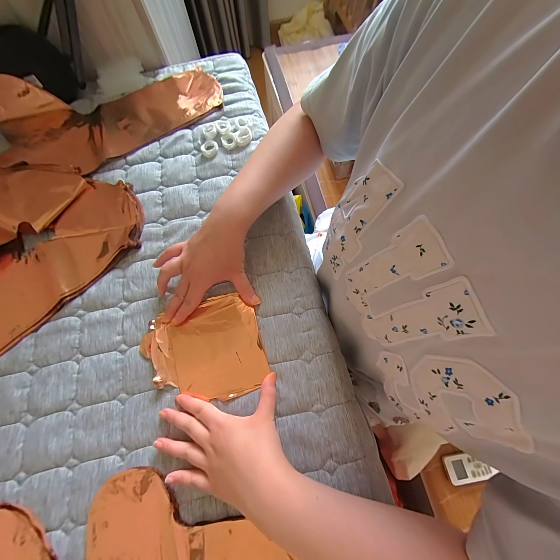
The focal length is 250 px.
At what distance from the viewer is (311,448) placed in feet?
1.018

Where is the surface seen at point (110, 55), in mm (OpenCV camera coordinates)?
(-314, -416, 456)

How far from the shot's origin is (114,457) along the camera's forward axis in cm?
31.7

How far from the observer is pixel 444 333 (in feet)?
0.675

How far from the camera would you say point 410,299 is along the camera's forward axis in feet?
0.748

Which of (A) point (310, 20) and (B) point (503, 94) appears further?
(A) point (310, 20)

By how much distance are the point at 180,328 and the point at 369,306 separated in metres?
0.261

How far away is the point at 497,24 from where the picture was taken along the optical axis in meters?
0.152

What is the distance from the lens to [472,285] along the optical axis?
0.184 m

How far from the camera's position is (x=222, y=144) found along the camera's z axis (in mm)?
450

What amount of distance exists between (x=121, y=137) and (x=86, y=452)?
584 millimetres

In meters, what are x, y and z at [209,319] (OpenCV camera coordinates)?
(-0.103, 0.057, 0.359)

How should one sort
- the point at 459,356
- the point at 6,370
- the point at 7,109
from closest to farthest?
the point at 459,356
the point at 6,370
the point at 7,109

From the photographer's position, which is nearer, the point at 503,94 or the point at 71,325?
the point at 503,94

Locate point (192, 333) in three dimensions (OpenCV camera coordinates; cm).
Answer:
(-12.5, 7.8, 35.5)

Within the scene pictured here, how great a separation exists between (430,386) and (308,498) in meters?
0.153

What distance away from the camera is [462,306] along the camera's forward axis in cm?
19.1

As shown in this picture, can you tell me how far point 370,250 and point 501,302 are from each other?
0.111m

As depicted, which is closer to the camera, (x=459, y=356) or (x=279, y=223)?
(x=459, y=356)

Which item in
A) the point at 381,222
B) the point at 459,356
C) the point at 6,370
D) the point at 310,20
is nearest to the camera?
the point at 459,356

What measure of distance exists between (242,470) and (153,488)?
142mm

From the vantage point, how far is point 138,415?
1.074 feet

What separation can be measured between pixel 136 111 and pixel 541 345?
0.676m
